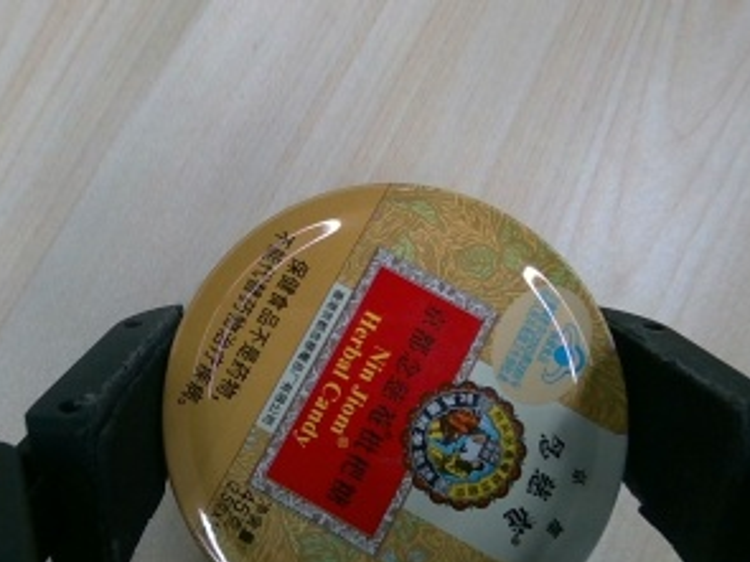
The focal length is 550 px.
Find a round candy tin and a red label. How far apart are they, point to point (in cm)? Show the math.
Round candy tin: at (397, 408), depth ≈ 7.8 cm
Red label: at (408, 336), depth ≈ 7.9 cm
Gap across the image ≈ 1.0 cm
Depth gap = 7.9 - 7.8 = 0.1 cm
Straight-line distance = sqrt(gap across the image^2 + depth gap^2) = sqrt(1.0^2 + 0.1^2) = 1.0 cm
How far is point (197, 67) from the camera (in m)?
0.134
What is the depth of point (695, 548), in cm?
7.2
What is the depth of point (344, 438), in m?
0.077
